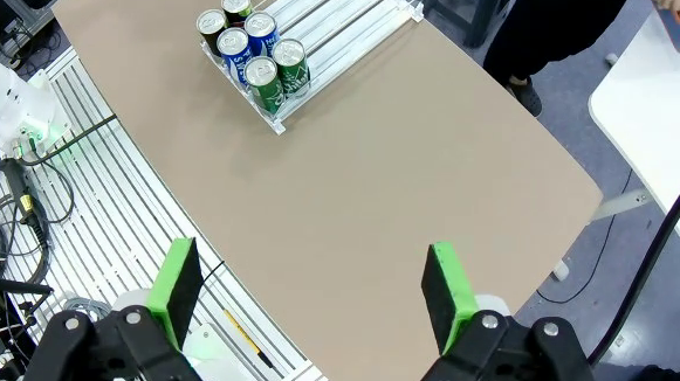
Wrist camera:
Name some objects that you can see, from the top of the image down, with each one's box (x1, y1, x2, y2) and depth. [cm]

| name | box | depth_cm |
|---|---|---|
| blue soda can | [245, 12, 280, 56] | 66.4 |
| blue soda can | [217, 27, 253, 85] | 66.0 |
| green soda can | [272, 39, 310, 97] | 64.7 |
| green soda can | [245, 57, 286, 115] | 64.6 |

